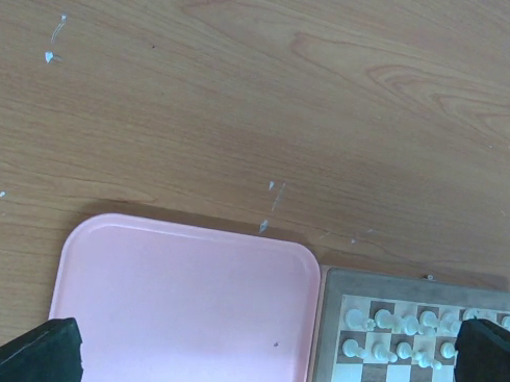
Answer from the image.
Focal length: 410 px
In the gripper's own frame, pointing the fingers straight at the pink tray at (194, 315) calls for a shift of 6 centimetres to the left and 16 centimetres down.
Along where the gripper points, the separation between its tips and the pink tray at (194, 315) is 19 centimetres.
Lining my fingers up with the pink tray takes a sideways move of 6 centimetres to the left.
